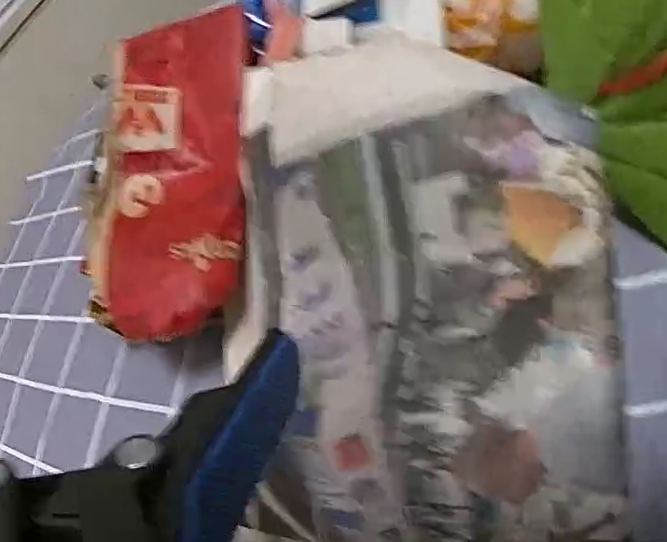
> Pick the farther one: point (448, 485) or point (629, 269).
point (629, 269)
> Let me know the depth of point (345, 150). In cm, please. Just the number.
15
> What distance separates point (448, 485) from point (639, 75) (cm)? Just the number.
11
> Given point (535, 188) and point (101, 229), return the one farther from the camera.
point (101, 229)
